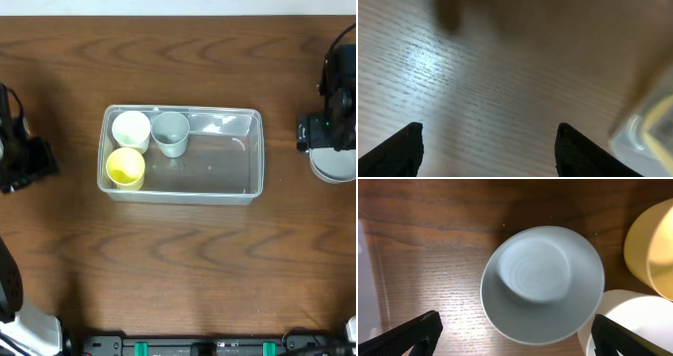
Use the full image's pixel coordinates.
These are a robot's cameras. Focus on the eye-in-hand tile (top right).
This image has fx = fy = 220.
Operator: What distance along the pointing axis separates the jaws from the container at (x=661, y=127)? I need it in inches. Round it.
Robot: Looks like 2 inches.
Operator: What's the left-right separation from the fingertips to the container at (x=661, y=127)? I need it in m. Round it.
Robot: 0.14 meters right.
